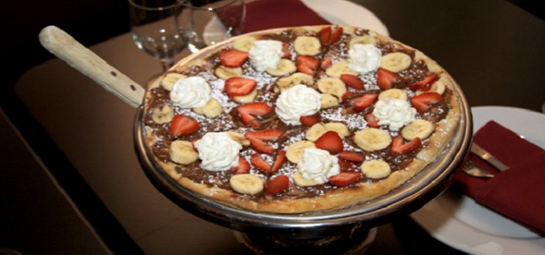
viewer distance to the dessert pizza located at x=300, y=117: 0.95 m
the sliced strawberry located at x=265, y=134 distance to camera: 0.93 m
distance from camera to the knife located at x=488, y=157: 1.02 m
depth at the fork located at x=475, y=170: 1.00 m
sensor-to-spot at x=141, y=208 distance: 1.00 m
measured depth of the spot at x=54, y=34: 0.88 m
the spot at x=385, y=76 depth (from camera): 1.00 m
